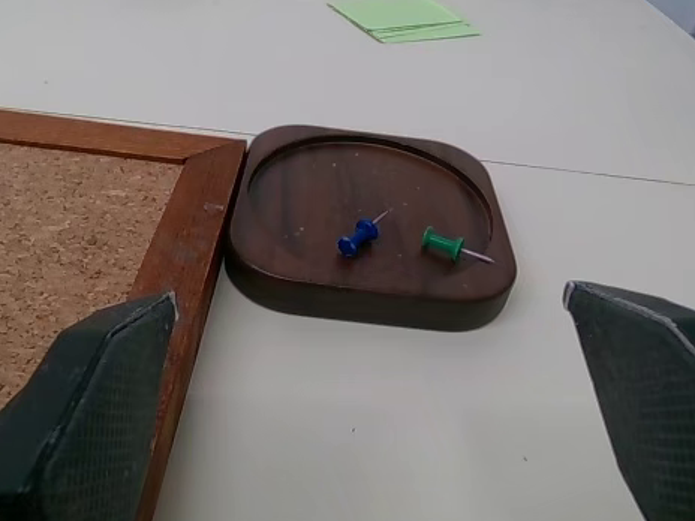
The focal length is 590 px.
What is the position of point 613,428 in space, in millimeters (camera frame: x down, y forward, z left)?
(25, 91, -40)

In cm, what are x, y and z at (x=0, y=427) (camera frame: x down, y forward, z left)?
(1.8, 6.0, 3.6)

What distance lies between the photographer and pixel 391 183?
226 mm

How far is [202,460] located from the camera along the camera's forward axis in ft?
0.447

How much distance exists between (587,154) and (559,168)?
24mm

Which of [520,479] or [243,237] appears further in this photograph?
[243,237]

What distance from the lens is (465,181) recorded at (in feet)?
0.763

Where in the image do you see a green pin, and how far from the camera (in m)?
[444,246], 0.192 m

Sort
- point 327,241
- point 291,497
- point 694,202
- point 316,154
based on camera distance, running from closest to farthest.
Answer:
point 291,497
point 327,241
point 316,154
point 694,202

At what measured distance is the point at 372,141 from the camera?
24.3 cm

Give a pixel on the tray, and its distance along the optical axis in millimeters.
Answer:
(369, 292), 176 millimeters

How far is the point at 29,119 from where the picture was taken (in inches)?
8.35

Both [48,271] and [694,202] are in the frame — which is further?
[694,202]

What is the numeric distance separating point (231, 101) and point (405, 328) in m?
0.152

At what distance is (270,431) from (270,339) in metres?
0.031

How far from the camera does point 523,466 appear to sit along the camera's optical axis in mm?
148

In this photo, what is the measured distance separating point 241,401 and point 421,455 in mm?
47

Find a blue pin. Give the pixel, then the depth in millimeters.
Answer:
(358,238), 186 millimeters

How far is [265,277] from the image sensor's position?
6.80 inches

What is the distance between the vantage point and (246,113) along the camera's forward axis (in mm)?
269
